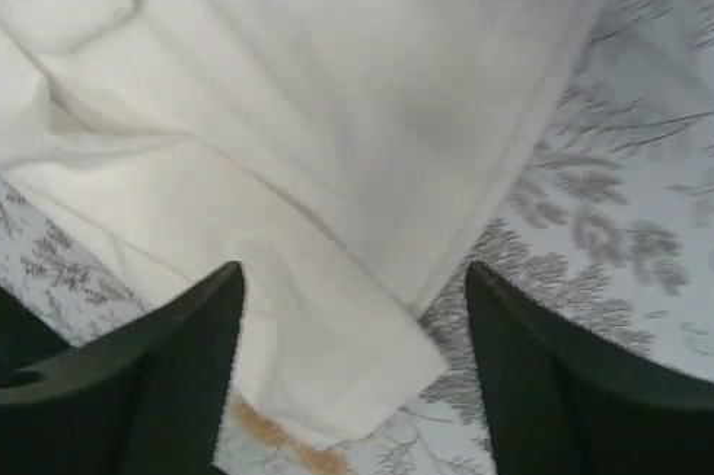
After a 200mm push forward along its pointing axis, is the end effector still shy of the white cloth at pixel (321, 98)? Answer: Nope
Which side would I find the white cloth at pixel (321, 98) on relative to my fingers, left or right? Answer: Left
